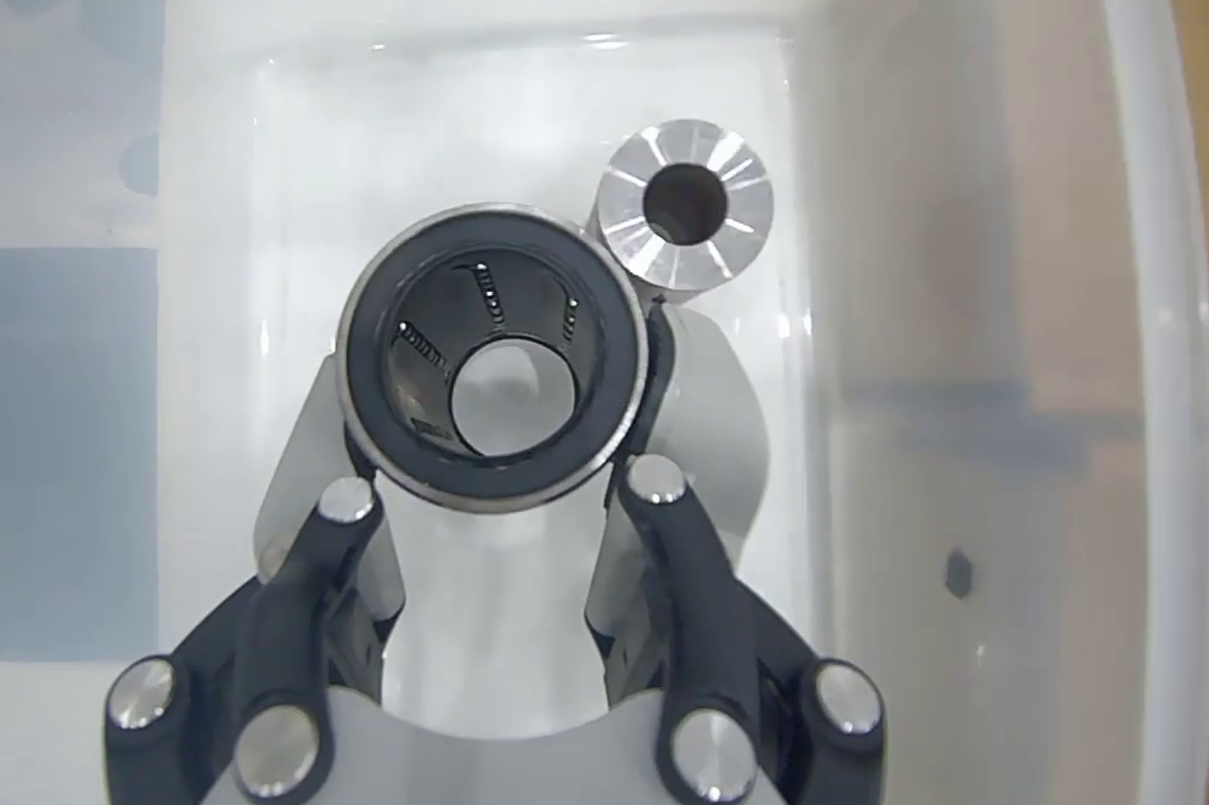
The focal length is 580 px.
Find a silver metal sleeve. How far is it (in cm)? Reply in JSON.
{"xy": [737, 203], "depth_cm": 12.3}
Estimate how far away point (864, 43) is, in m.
0.145
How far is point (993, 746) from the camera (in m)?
0.102
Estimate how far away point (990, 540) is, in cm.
10.6
